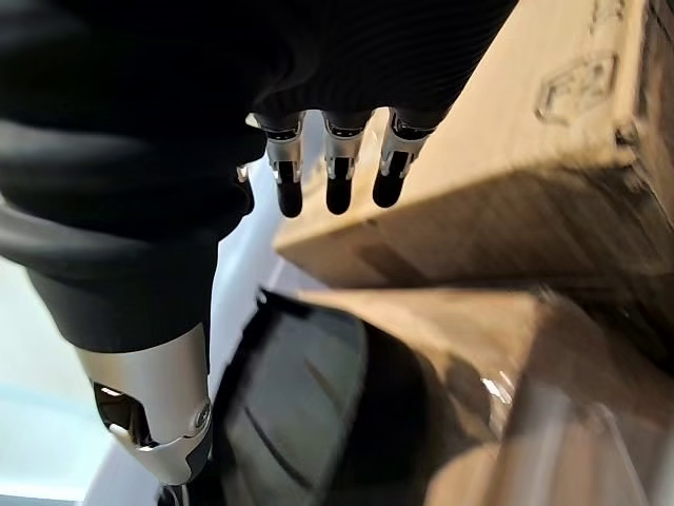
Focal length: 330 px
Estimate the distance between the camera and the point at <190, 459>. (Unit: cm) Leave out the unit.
8.6
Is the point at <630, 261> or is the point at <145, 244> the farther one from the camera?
point at <630, 261>
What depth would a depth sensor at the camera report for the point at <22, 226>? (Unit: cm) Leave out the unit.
4.8
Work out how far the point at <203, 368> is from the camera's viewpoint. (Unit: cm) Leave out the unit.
7.9
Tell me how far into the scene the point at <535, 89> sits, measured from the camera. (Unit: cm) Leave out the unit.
11.9
